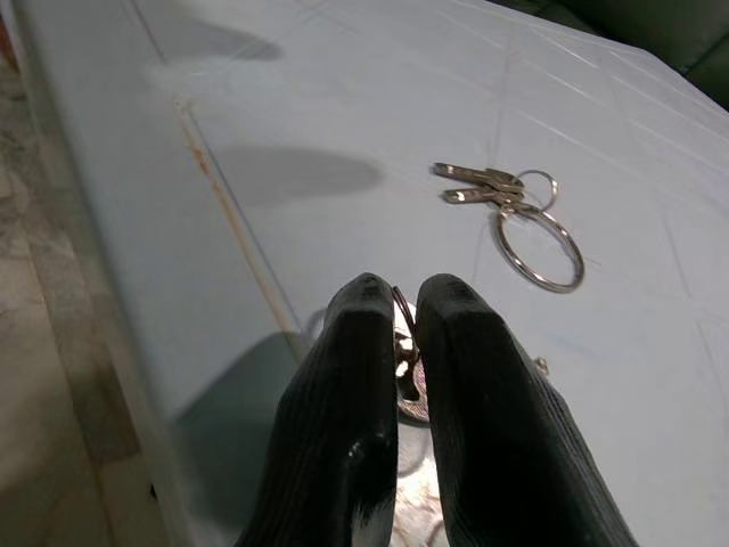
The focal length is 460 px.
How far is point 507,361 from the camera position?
6.7 centimetres

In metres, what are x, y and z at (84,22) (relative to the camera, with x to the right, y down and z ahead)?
(-0.104, -0.092, 0.171)

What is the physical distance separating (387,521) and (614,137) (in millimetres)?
343

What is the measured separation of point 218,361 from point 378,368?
59 mm

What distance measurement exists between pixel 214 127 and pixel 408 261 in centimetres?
8.4

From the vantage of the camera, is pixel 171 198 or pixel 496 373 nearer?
pixel 496 373

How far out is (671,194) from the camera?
1.009ft

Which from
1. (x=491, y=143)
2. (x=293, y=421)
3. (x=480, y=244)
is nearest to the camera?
(x=293, y=421)

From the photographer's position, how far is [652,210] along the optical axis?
0.906ft

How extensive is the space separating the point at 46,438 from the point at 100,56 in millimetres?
811

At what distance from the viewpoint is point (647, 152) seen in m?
0.343

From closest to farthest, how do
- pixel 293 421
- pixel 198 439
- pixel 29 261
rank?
pixel 293 421 < pixel 198 439 < pixel 29 261

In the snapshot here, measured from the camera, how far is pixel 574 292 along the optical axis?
19.0 cm

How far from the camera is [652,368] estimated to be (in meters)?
0.181

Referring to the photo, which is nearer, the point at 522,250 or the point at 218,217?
the point at 218,217

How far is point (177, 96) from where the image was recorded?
0.546 feet

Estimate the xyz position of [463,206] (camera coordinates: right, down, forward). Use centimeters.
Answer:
(4.2, -2.7, 19.5)

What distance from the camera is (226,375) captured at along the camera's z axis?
0.111 meters

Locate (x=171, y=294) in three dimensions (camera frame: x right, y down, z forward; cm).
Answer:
(-5.0, 0.6, 11.9)

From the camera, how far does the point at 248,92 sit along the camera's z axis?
18.3 cm

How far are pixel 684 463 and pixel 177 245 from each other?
0.180m

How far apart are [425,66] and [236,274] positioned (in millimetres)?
190

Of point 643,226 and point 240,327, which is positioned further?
point 643,226
